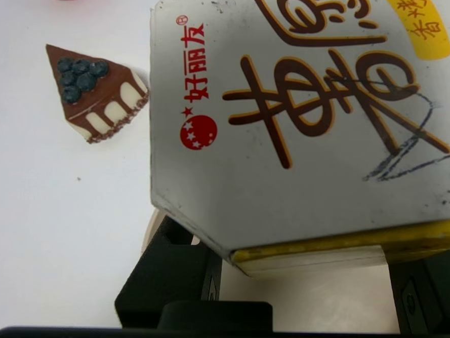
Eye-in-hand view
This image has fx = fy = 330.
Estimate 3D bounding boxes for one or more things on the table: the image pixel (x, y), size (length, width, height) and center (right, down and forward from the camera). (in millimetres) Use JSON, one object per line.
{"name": "chocolate cake slice", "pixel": [98, 96], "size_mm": [88, 66, 53], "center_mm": [-128, -64, 326]}

